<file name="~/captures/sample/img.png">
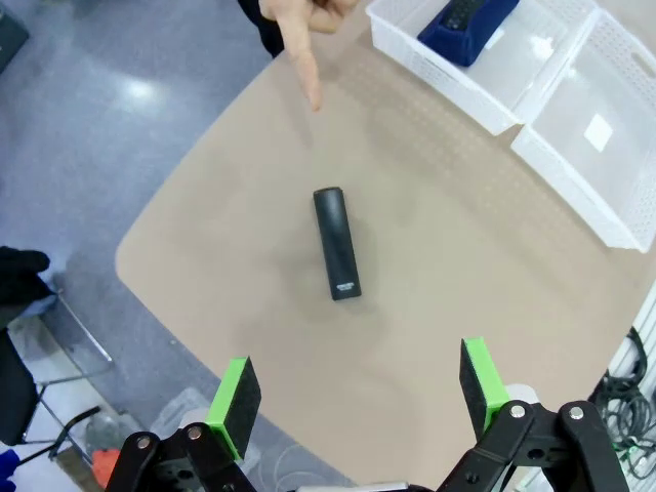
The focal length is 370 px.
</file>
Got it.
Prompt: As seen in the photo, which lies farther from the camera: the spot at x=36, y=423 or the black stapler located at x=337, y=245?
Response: The spot at x=36, y=423

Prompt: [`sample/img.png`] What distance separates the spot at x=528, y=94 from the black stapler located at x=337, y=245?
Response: 307 mm

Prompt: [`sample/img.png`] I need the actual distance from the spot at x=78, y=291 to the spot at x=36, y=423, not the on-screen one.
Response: 804 mm

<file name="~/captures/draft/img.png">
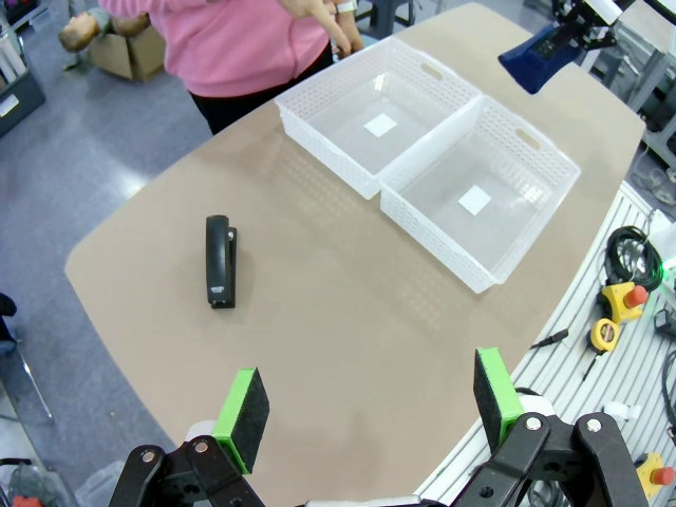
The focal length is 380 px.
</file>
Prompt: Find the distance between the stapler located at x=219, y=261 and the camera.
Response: 470 mm

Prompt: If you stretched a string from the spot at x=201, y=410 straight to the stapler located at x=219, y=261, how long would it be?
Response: 192 mm

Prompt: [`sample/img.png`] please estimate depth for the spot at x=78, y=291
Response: 1343 mm

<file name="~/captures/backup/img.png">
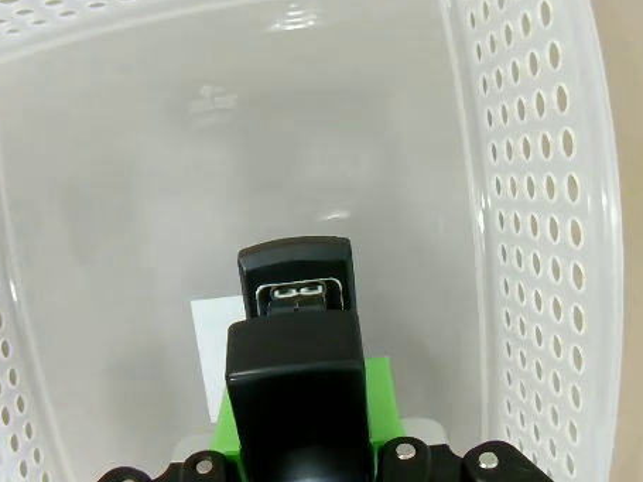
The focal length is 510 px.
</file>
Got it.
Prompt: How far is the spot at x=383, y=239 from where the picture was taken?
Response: 186 mm

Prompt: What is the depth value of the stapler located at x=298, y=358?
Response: 92 mm

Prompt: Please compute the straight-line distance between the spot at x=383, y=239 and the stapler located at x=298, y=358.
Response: 100 mm

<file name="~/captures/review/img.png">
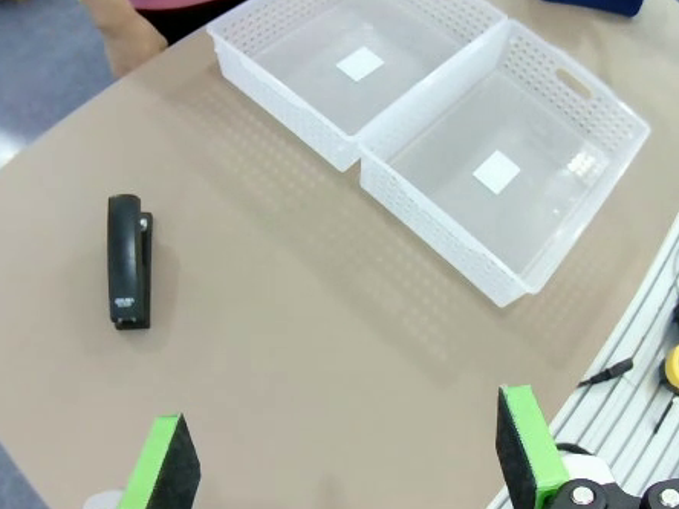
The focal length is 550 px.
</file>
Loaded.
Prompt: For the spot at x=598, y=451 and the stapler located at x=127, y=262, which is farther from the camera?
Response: The spot at x=598, y=451

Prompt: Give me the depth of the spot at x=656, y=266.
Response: 740 mm

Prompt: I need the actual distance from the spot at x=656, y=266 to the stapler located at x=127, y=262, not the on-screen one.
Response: 718 mm

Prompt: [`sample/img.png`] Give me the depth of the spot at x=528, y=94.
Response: 389 mm

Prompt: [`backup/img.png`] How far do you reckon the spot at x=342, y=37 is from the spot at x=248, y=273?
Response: 96 mm

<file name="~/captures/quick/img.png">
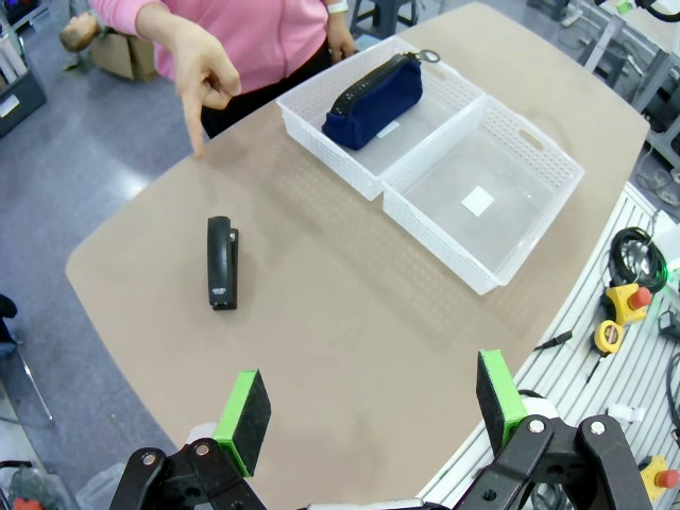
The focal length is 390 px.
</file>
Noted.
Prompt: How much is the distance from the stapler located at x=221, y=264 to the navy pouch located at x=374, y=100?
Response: 349 mm

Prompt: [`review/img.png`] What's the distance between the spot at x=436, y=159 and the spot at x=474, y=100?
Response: 110 mm

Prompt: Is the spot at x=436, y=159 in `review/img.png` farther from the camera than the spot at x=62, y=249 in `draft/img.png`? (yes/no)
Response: No

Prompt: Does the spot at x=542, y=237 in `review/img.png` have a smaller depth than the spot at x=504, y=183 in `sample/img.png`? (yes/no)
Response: No

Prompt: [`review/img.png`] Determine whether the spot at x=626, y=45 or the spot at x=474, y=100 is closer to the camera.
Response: The spot at x=474, y=100

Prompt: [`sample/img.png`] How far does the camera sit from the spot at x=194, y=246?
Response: 414 mm

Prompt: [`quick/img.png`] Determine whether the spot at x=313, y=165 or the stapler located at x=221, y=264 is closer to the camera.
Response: The stapler located at x=221, y=264

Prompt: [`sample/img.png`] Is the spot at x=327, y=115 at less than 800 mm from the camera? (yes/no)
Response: Yes

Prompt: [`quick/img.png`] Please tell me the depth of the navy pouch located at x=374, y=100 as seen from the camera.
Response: 580 mm

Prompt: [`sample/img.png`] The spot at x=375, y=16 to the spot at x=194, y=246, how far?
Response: 333 mm

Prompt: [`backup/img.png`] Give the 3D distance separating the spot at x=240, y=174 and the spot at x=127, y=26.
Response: 72 mm

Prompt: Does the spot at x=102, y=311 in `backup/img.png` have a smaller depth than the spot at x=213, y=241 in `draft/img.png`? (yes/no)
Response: Yes

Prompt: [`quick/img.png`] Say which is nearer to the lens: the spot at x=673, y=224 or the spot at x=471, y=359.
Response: The spot at x=471, y=359

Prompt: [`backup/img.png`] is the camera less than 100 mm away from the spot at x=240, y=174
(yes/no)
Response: No

